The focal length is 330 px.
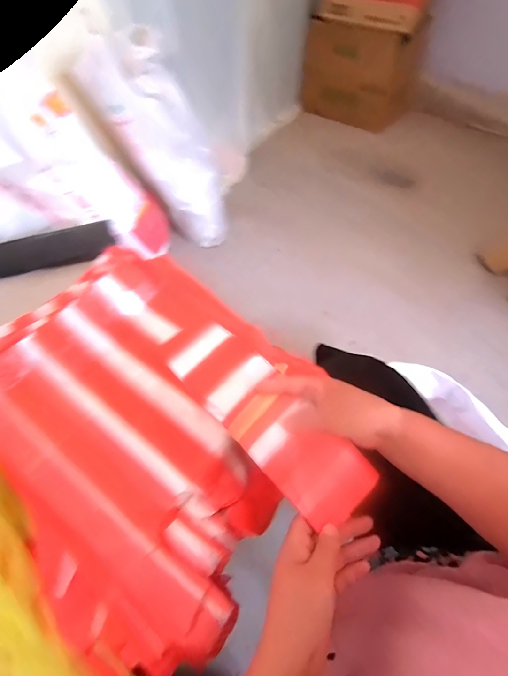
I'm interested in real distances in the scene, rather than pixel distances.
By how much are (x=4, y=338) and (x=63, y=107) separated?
0.73 meters

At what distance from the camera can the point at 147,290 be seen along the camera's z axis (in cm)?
55.4

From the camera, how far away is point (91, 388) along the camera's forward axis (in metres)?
0.48

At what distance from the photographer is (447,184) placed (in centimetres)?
178.4

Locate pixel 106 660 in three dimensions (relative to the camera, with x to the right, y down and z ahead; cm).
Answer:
(-16.5, 36.1, 36.3)

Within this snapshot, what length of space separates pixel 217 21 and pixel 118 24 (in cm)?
36.4

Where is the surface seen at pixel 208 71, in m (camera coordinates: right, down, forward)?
(-0.190, -1.117, 1.363)

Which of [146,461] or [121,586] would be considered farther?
[146,461]

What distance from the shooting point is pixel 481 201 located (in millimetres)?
1769

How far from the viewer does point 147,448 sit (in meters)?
0.45

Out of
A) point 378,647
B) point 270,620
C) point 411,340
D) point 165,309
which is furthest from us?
point 411,340

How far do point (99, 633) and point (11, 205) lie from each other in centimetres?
92.6

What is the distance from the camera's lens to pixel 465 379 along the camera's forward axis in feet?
3.60

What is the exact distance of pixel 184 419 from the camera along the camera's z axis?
46.2cm

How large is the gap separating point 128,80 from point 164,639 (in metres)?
1.26

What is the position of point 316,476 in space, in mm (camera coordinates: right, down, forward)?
(71, 159, 373)

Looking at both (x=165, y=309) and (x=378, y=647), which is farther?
(x=165, y=309)

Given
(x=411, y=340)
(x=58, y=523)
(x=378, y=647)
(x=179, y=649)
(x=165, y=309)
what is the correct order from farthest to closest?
(x=411, y=340) → (x=165, y=309) → (x=58, y=523) → (x=179, y=649) → (x=378, y=647)

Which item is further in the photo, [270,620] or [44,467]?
[44,467]

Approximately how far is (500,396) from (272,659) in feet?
3.61

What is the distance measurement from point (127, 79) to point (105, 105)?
0.322 ft

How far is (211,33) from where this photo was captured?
125.8 cm

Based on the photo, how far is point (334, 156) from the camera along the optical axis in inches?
65.96
